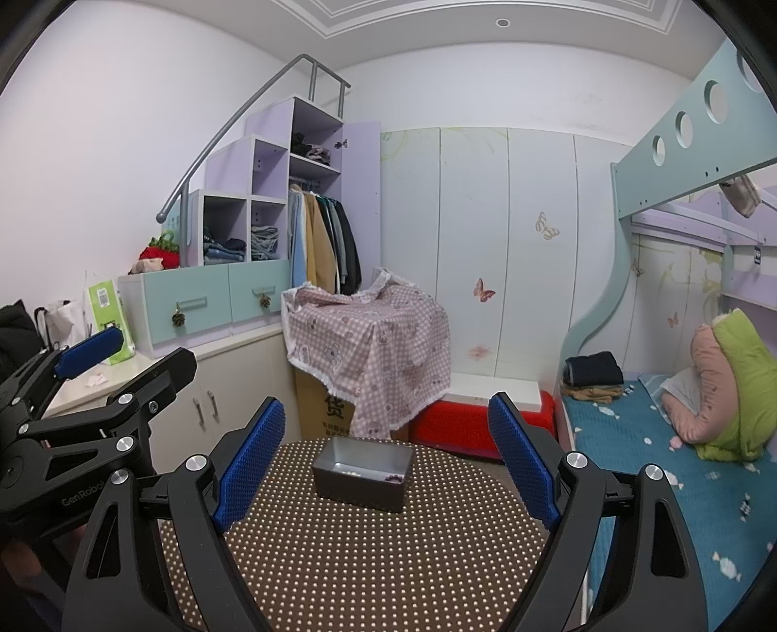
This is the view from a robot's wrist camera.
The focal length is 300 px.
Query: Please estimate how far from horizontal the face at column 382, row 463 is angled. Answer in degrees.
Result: 89
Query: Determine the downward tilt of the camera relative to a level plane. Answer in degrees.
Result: 10
